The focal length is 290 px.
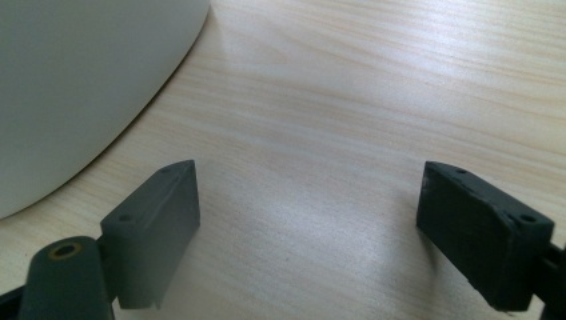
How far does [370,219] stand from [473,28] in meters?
0.14

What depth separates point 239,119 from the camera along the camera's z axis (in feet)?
0.49

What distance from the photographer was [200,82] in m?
0.16

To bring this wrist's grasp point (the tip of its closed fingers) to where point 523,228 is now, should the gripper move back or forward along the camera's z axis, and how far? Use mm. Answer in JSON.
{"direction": "back", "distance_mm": 49}

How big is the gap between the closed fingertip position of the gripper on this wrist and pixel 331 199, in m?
0.02

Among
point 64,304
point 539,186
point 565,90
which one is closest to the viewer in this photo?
point 64,304

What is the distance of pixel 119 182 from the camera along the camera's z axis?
13.9 centimetres

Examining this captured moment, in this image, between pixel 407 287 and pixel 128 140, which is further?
pixel 128 140

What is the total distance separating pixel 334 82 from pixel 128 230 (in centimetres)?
12.7

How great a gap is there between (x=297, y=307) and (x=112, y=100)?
0.13 metres

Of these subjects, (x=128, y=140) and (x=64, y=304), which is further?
(x=128, y=140)

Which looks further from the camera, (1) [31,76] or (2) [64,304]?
(1) [31,76]

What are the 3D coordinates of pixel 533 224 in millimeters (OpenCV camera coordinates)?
(54, 14, 63)

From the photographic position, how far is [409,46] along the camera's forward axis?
0.17 m

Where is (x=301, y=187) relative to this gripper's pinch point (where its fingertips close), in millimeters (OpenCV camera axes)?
(0, 6, 20)

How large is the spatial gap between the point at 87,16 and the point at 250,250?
115 mm

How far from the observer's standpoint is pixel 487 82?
0.15 meters

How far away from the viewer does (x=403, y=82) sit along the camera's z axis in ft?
0.51

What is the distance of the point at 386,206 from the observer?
0.13 m

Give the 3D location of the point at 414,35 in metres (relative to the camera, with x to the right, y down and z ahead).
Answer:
(0.079, -0.074, 0.172)

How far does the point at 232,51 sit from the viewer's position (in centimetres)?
17.3

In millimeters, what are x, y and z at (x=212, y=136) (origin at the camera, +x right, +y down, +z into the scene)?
(-35, -12, 147)

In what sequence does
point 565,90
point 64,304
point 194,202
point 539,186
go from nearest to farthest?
point 64,304 < point 194,202 < point 539,186 < point 565,90

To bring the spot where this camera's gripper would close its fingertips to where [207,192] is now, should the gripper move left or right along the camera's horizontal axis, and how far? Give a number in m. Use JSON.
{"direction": "left", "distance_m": 0.043}

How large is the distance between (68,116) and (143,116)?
35mm

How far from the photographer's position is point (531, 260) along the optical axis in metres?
0.07
